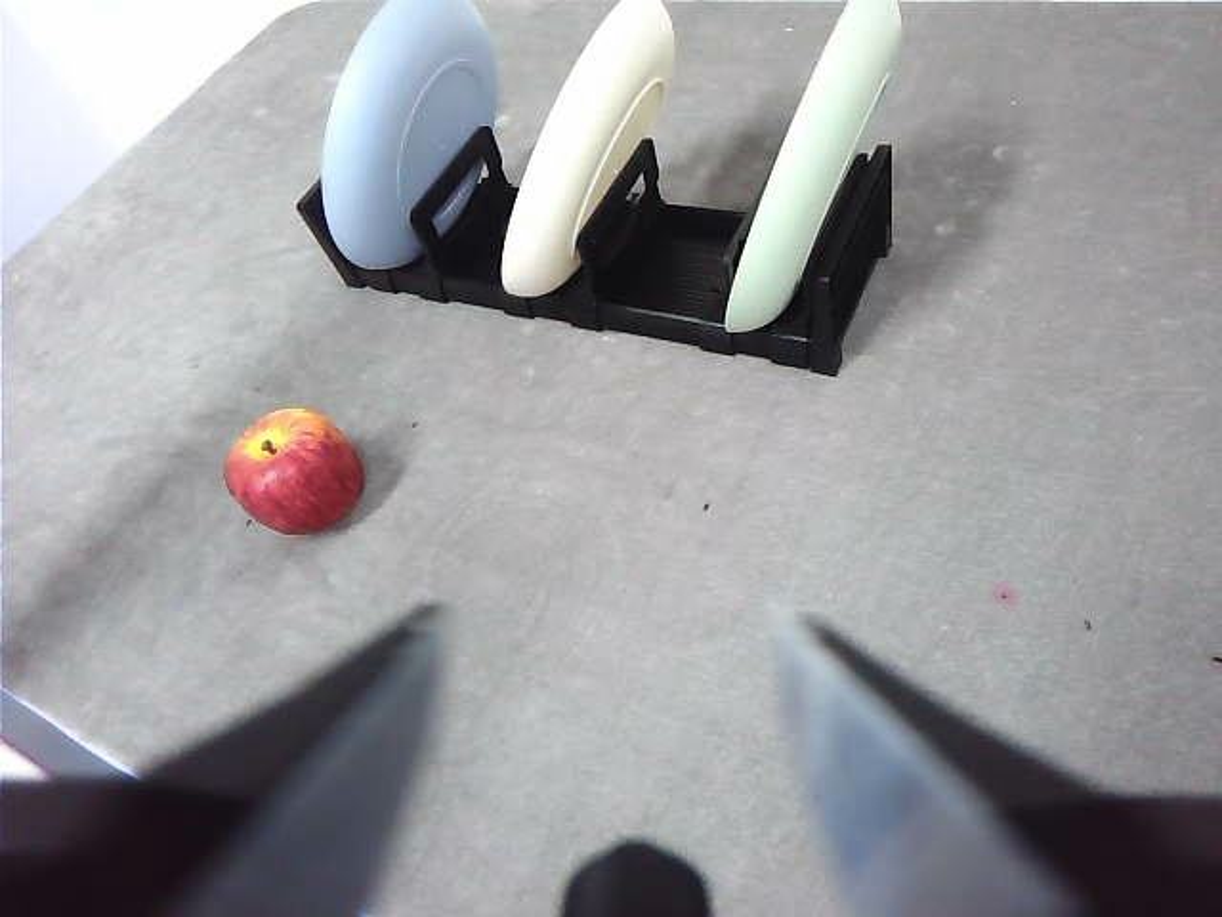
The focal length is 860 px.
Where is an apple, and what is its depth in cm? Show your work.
Pixel: (296, 472)
Edges: (249, 426), (343, 521)
Apparent size = √((343 - 249)² + (521 - 426)²) = 134 px
Physical size ≈ 7.9 cm
Distance from the camera = focal length · physical size / apparent size = 860 · 7.9 / 134 = 50.7 cm
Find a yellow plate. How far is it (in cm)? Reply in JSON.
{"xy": [594, 144], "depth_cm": 46.0}
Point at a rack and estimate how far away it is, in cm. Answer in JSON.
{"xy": [631, 268], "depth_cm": 60.9}
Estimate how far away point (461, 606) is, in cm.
48.5
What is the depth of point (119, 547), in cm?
57.7
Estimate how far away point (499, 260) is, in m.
0.653
